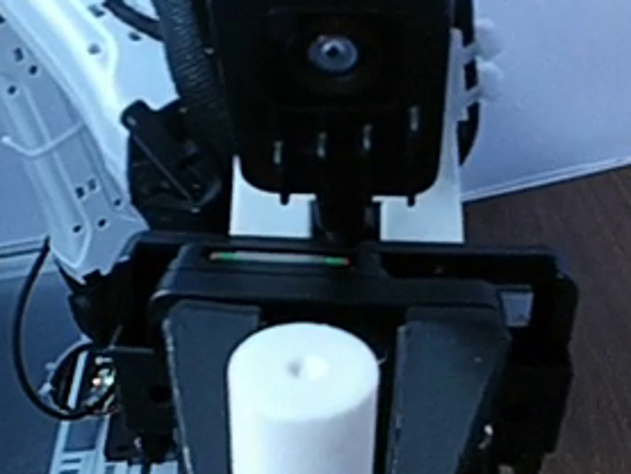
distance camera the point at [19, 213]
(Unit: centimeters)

roughly 80.4 cm

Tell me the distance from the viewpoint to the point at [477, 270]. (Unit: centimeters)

roughly 16.4 cm

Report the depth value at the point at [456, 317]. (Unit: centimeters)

roughly 14.3 cm

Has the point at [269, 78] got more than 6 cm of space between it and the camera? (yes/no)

yes

